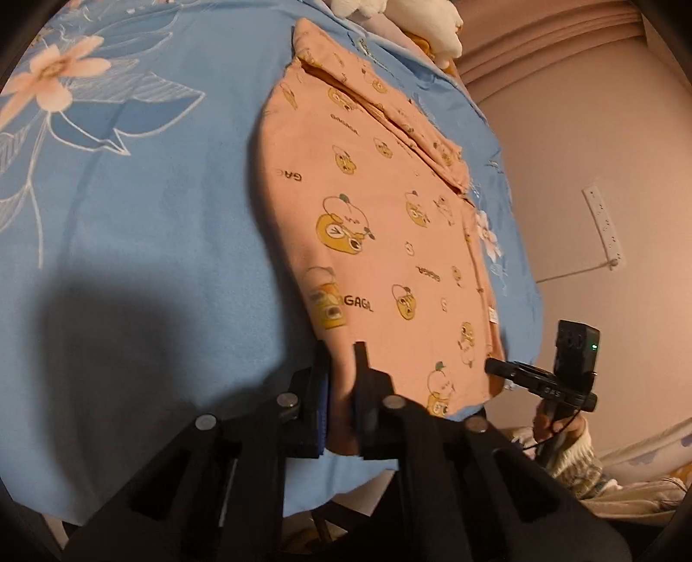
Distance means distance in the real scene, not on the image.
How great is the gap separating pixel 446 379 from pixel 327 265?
149 millimetres

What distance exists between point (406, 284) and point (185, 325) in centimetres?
15.7

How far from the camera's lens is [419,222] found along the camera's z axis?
0.253 metres

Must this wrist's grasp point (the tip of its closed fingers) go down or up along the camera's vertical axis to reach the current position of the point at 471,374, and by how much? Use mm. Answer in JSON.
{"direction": "down", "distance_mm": 60}

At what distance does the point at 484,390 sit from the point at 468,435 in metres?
0.247

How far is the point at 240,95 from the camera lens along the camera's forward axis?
0.496 feet

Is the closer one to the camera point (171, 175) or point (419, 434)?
point (419, 434)

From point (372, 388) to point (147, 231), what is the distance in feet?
0.386

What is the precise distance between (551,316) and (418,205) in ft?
3.867

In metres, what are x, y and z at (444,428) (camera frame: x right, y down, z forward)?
(0.030, 0.045, 0.069)

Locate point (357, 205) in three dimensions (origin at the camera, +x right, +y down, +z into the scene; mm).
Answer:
(8, -58, 193)

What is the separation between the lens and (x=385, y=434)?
0.231ft

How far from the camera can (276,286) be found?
13.2 cm

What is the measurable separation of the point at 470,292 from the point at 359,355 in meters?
0.234

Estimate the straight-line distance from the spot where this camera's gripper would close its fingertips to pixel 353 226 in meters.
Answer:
0.090

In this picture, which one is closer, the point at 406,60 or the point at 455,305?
the point at 455,305

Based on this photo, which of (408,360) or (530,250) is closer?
(408,360)

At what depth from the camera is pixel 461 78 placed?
115.5 centimetres

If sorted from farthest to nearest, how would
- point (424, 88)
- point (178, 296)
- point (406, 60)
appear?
point (424, 88) > point (406, 60) > point (178, 296)

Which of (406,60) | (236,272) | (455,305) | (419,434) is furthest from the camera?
(406,60)

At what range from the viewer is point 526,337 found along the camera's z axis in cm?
47.0

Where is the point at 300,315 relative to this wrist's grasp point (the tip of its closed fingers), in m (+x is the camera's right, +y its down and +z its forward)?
(-0.024, -0.018, 0.007)

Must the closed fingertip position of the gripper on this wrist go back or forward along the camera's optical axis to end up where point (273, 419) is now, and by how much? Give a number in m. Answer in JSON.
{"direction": "back", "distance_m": 0.061}

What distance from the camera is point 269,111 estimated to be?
0.500 ft

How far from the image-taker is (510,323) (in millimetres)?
409

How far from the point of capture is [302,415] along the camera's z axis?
0.249 feet

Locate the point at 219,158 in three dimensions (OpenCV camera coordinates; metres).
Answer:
(-0.073, -0.072, 0.129)
